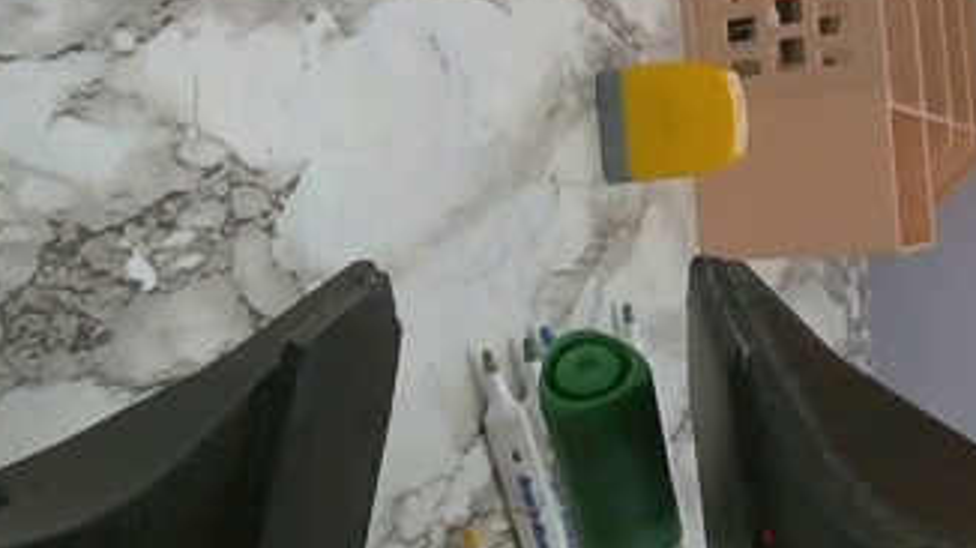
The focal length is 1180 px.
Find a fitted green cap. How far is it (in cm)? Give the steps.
Pixel: (600, 393)
Edges: (557, 461), (662, 439)
Apparent span = √((662 - 557)² + (461 - 439)²) = 107 px
Real span ≈ 1.2 cm
Distance from the camera = focal length × real span / apparent span = 1180 × 1.2 / 107 = 13.2 cm
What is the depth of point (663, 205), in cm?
49.2
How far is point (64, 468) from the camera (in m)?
0.08
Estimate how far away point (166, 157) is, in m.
0.25
